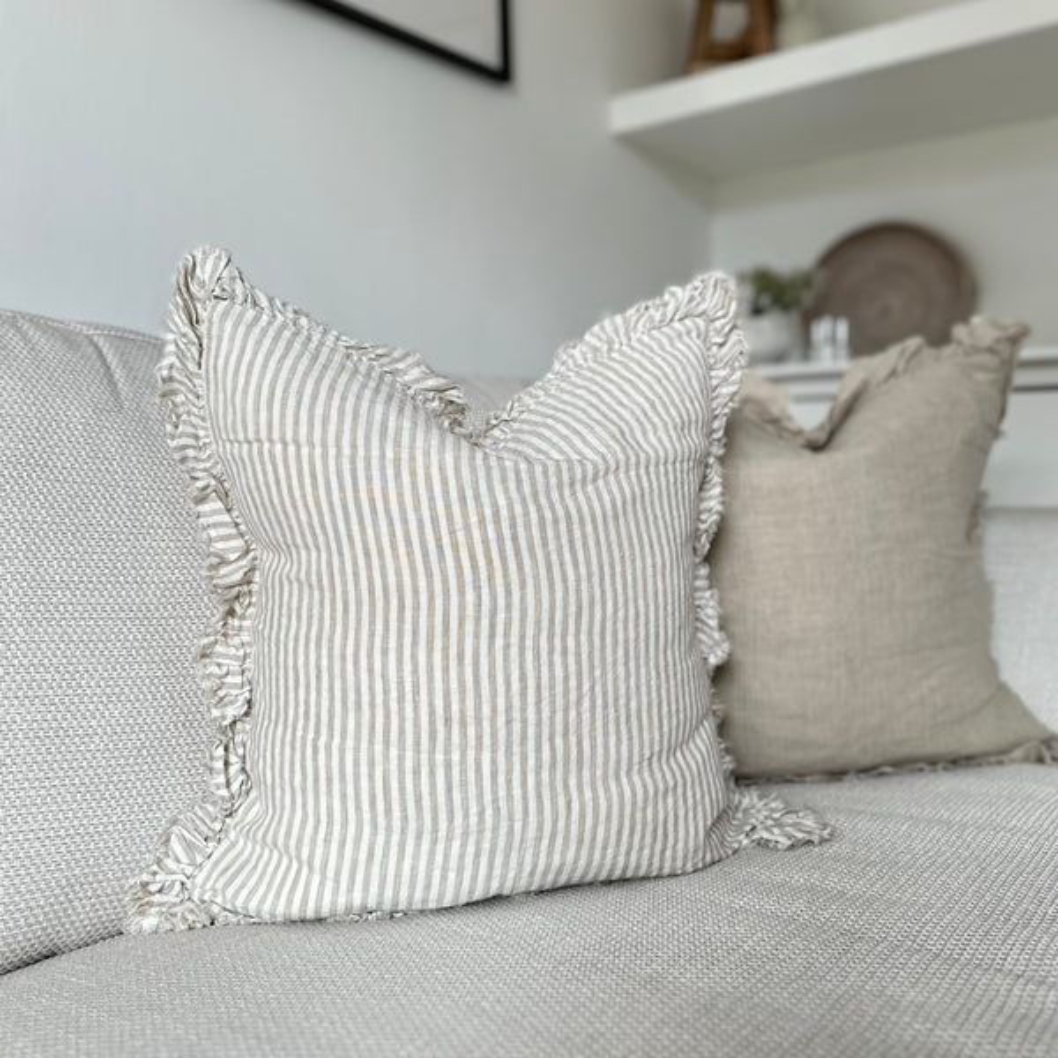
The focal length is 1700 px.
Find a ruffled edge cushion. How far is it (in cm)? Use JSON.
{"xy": [448, 406], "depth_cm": 151.4}
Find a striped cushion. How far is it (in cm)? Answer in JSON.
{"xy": [448, 616], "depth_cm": 136.4}
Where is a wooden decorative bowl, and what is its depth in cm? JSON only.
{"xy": [894, 286], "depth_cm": 293.0}
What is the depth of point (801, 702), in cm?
171.5
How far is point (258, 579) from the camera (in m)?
1.46
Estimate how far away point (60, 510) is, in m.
1.46
